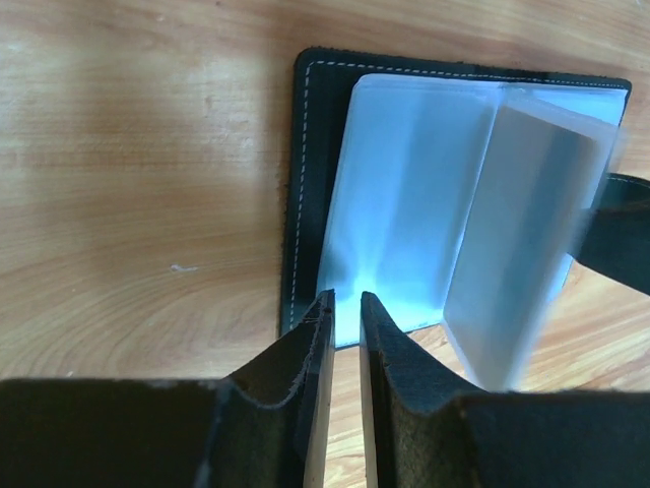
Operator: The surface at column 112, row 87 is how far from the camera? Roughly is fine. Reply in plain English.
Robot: Looks like 102 mm.
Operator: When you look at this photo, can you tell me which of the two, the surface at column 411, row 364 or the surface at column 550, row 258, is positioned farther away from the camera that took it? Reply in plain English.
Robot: Looks like the surface at column 550, row 258.
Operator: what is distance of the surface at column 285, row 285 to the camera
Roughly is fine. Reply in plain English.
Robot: Maybe 143 mm.
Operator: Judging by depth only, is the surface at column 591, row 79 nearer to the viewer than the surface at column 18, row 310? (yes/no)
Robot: No
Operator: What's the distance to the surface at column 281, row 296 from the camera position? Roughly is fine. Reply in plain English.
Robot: Its depth is about 146 mm.
